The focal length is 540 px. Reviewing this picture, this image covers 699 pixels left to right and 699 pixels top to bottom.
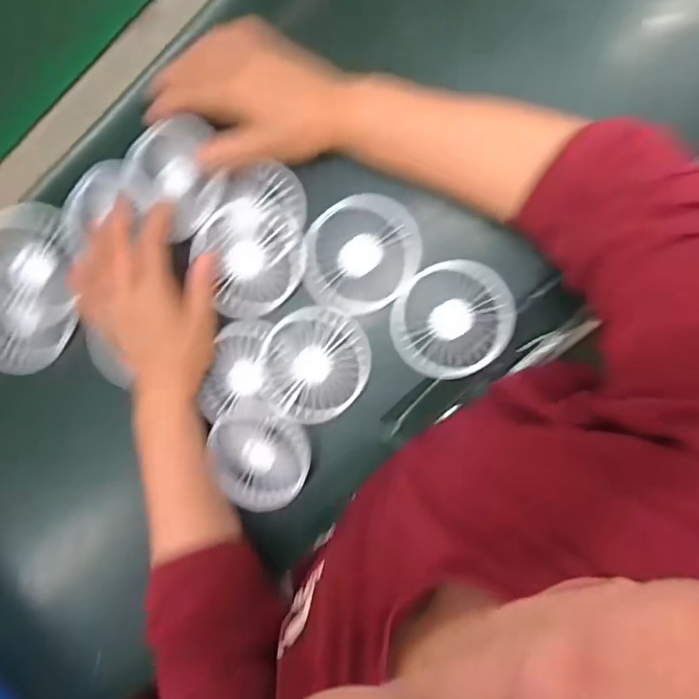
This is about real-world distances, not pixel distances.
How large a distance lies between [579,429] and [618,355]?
0.046m

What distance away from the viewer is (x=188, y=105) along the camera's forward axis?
402 millimetres

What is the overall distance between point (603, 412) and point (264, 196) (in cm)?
30.0

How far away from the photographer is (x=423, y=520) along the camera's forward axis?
0.326 metres

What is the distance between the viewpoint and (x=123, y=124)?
44.9 centimetres

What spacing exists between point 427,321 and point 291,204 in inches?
5.78

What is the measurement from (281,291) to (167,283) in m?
0.092

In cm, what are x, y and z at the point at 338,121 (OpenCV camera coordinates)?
(-0.8, -16.8, 40.0)

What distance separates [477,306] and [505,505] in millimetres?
195

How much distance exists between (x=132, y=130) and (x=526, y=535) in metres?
0.425

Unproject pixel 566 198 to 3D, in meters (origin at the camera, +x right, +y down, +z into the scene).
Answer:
(0.139, -0.097, 0.350)

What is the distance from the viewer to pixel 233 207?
0.444 meters

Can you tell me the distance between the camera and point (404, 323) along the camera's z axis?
44.3cm

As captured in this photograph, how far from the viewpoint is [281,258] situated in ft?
1.478

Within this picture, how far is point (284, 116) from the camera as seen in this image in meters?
0.394

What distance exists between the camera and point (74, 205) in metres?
0.460

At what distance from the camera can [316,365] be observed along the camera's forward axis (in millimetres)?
451

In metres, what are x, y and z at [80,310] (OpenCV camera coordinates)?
(-0.239, -0.035, 0.481)
